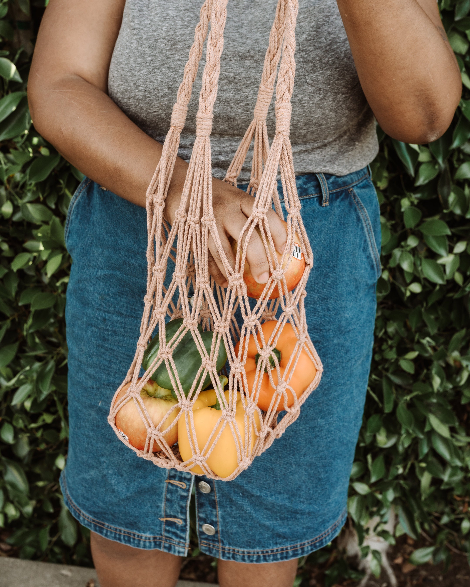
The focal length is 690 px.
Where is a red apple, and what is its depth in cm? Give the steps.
Position in the image: (288, 274)
Opposite edges: (247, 287), (303, 253)
Size in pixels = √((303 − 247)² + (287 − 253)²) = 66 px
Actual size ≈ 6.9 cm
Distance from the camera = focal length × actual size ÷ size in pixels = 690 × 6.9 ÷ 66 = 72.1 cm
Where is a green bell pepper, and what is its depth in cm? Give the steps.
Position in the image: (182, 358)
Opposite edges: (143, 367), (224, 347)
Size in pixels = √((224 − 143)² + (367 − 347)²) = 83 px
Actual size ≈ 9.2 cm
Distance from the camera = focal length × actual size ÷ size in pixels = 690 × 9.2 ÷ 83 = 76.5 cm
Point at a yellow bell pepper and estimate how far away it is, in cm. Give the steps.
Position in the image: (205, 429)
Opposite edges: (204, 391), (225, 476)
Size in pixels = √((225 − 204)² + (476 − 391)²) = 88 px
Actual size ≈ 9.2 cm
Distance from the camera = focal length × actual size ÷ size in pixels = 690 × 9.2 ÷ 88 = 72.1 cm
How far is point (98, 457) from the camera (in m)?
0.963
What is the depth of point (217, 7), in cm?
64.2
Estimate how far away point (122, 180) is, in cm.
77.9
